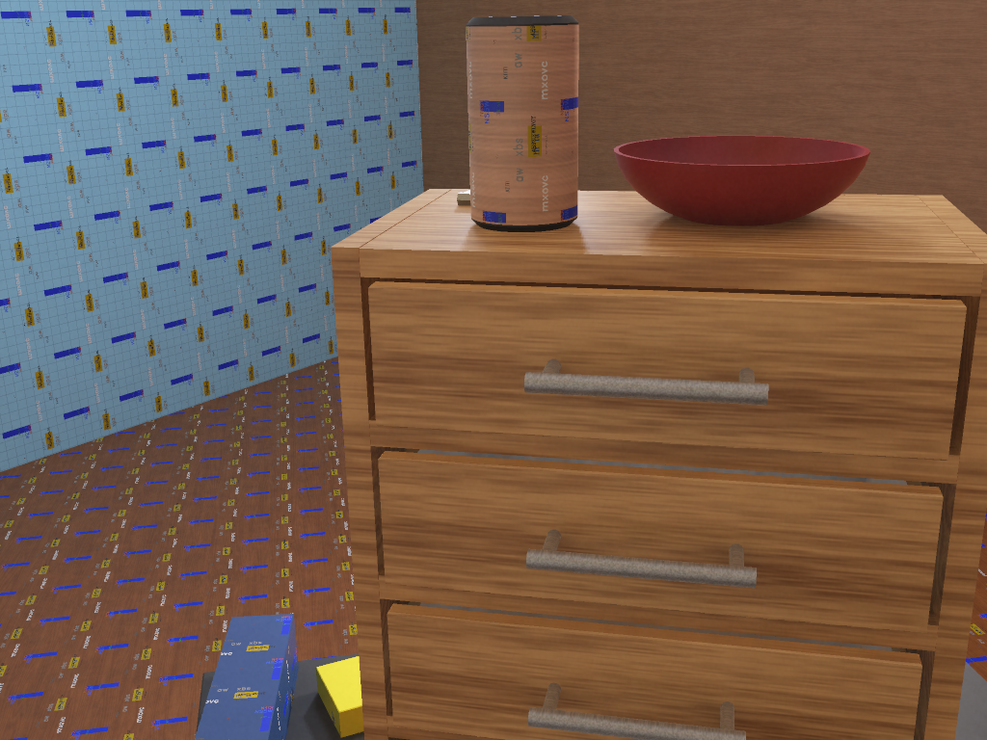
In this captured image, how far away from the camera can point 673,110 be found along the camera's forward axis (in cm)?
458.2

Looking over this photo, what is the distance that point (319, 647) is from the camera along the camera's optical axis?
2.857m

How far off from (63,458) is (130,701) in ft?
5.735

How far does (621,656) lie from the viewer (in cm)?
63.4

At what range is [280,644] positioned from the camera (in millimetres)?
1064

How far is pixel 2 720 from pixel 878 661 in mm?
2523

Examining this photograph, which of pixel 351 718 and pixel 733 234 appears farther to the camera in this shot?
pixel 351 718

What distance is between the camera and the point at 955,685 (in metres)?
0.608

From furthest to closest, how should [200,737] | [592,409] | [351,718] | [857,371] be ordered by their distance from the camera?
[351,718] → [200,737] → [592,409] → [857,371]

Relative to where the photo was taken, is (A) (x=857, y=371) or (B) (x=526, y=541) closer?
(A) (x=857, y=371)

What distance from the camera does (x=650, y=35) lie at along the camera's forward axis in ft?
14.954

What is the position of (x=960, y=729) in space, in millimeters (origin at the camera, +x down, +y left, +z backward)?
(344, -446, -1021)

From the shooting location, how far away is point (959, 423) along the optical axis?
571mm

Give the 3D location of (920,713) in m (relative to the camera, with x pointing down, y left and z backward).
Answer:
(0.205, -0.254, -0.638)

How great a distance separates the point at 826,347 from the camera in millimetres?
552

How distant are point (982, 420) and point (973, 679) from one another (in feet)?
2.155

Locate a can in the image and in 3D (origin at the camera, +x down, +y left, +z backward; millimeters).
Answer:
(523, 121), at (-142, -17, -612)

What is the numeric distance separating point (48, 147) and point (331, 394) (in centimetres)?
154.8
